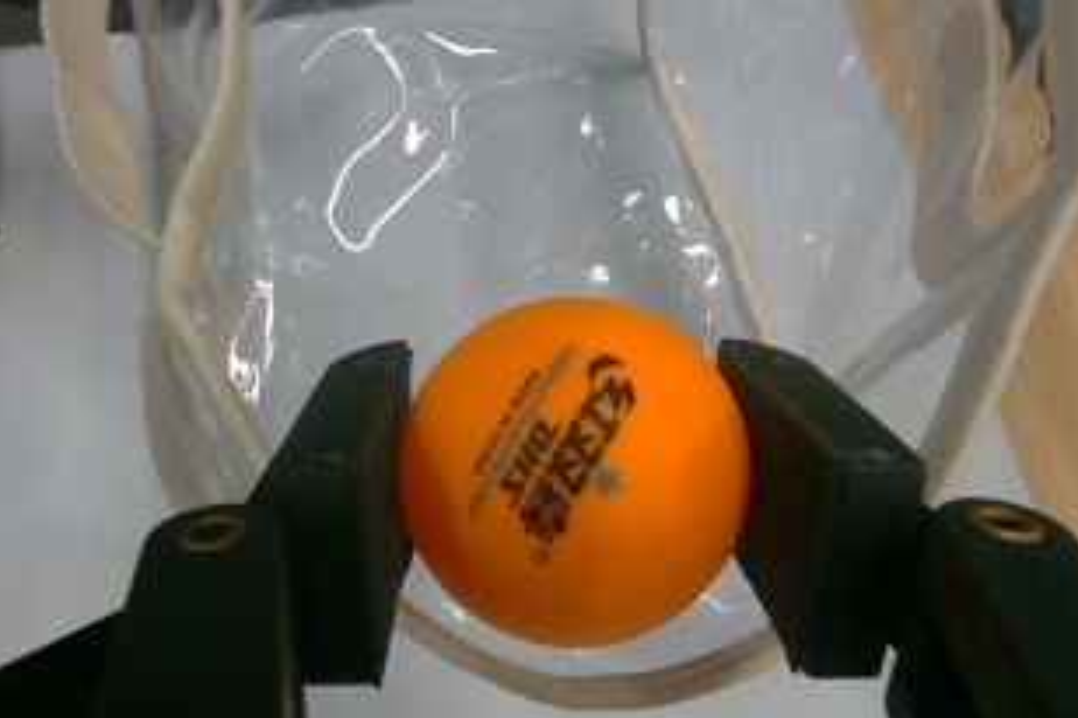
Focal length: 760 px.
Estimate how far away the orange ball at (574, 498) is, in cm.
9.2
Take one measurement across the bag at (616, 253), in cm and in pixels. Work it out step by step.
Physical size ≈ 14.2 cm
Opposite edges: (159, 253), (1055, 253)
Apparent size = 1055 - 159 = 896 px
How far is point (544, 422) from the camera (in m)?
0.086
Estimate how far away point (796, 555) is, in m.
0.083
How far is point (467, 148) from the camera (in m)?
0.360
